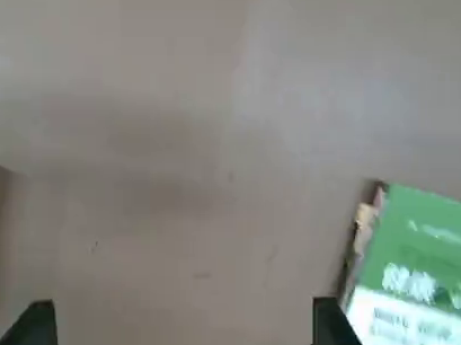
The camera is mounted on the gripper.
> Tell me the gap between the fingertips and the green book. In millimeters, please. Number only.
391
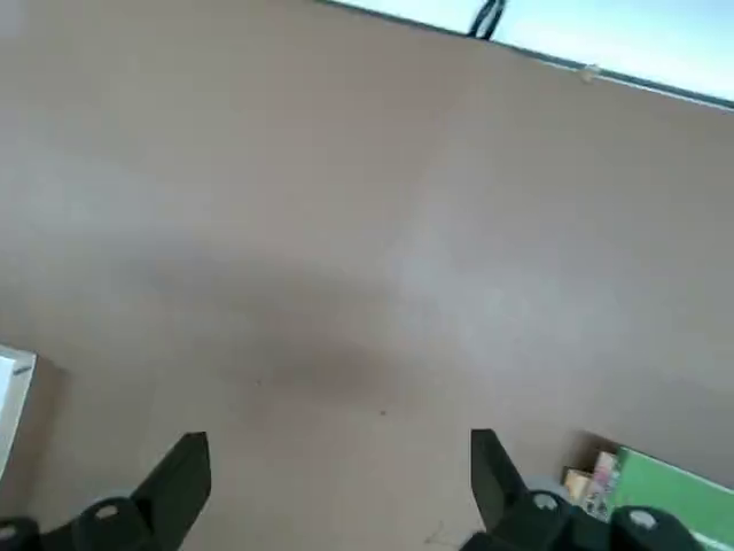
> Tell me the gap between the fingertips and the green book. In millimeters, please. Number only.
284
